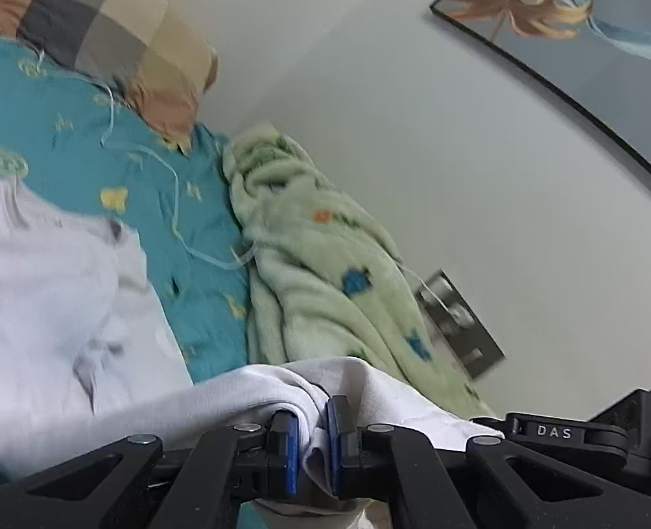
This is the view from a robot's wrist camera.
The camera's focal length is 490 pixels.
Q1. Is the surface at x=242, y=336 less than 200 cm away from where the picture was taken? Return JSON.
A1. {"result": true}

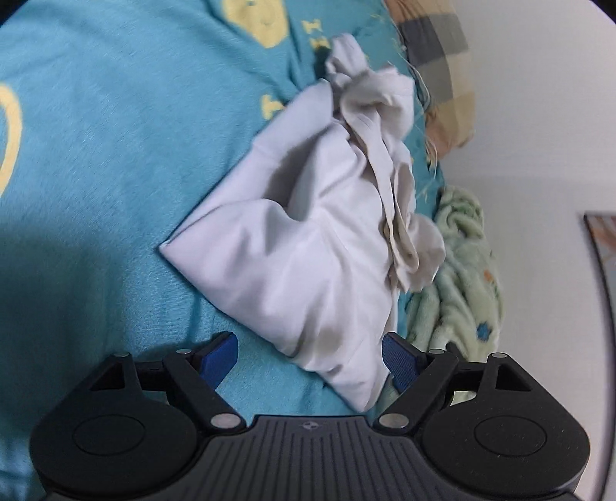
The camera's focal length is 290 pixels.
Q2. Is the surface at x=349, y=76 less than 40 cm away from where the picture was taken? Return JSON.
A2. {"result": true}

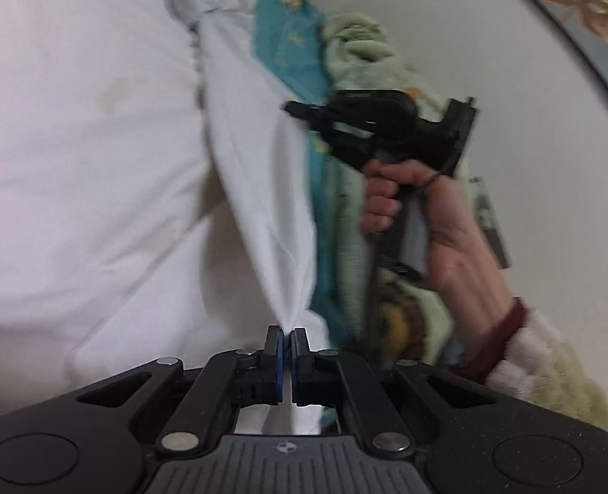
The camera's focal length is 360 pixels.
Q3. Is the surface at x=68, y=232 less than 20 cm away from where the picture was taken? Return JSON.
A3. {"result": true}

